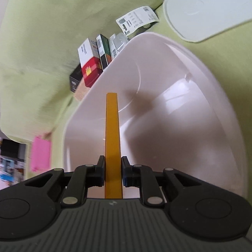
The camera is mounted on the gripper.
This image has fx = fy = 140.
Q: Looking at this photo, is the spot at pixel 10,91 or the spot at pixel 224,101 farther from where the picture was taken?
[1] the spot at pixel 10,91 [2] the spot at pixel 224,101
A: [1] the spot at pixel 10,91
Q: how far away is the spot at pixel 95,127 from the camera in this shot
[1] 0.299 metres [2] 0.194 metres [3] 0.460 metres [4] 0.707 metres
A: [1] 0.299 metres
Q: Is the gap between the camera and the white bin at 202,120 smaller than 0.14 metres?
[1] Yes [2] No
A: [2] No
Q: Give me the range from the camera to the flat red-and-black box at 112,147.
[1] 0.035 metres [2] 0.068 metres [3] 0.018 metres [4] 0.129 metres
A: [4] 0.129 metres
